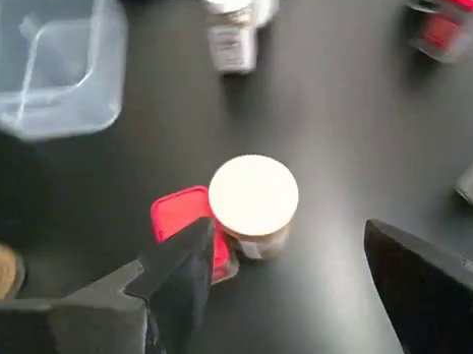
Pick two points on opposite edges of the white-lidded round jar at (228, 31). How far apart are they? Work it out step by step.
Physical size ≈ 5.4 cm
Edge pixels: (207, 32), (256, 30)
Size in the image = √((256 - 207)² + (32 - 30)²) = 49 px
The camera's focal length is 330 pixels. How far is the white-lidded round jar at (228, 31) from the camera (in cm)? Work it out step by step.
Depth = focal length × physical size / size in the image = 330 × 5.4 / 49 = 36.4 cm
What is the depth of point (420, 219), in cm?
33.0
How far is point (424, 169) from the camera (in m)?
0.351
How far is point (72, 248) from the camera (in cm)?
33.2
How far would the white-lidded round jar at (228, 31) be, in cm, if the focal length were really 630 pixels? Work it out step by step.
Depth = focal length × physical size / size in the image = 630 × 5.4 / 49 = 69.4 cm
